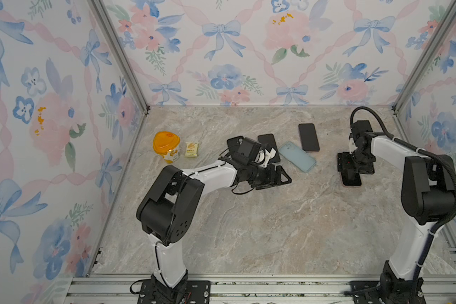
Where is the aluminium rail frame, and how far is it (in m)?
(289, 303), 0.745 m
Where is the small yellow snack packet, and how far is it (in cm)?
(191, 149), 106.4 cm
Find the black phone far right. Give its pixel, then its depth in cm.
(309, 142), 109.7 cm
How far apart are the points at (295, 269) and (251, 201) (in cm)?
26.0
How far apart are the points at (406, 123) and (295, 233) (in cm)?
76.4
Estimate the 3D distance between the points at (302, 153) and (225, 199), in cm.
35.6
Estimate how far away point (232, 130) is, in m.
1.150
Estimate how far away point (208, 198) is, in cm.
95.1
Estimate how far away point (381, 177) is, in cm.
100.5
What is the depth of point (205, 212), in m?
0.918
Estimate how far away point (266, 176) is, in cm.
83.9
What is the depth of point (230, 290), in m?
0.777
